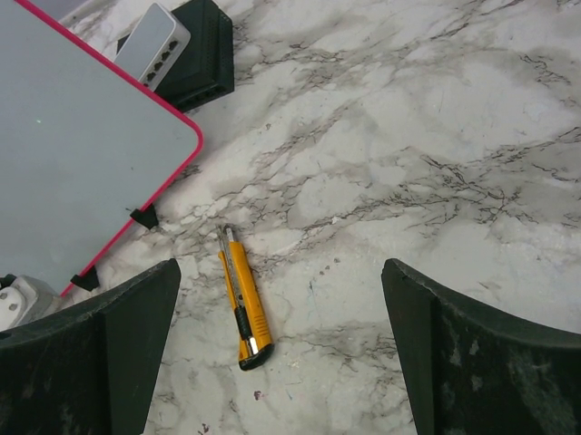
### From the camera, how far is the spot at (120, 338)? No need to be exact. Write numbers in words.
ten centimetres

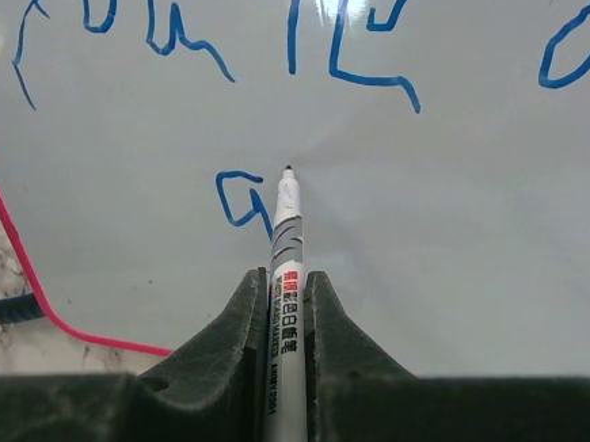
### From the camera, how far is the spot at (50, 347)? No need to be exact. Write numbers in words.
thirty-four centimetres

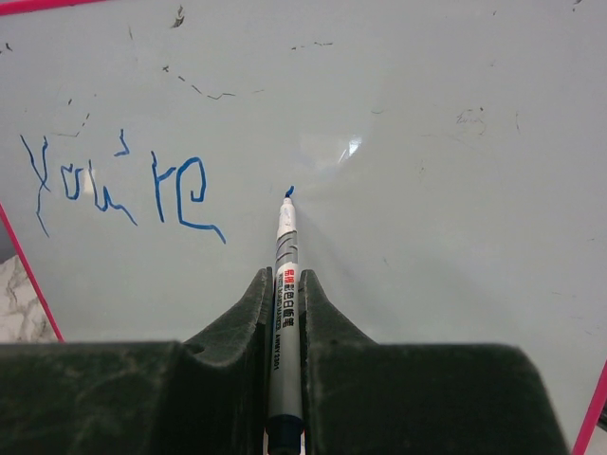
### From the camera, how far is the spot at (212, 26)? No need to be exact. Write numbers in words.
eighteen centimetres

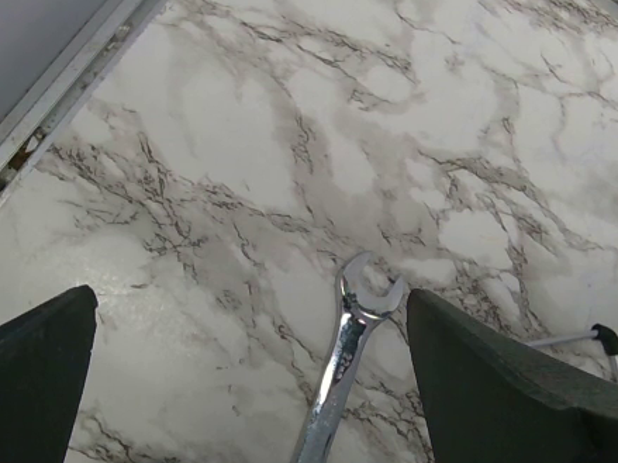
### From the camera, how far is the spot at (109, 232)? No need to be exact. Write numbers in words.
thirty-two centimetres

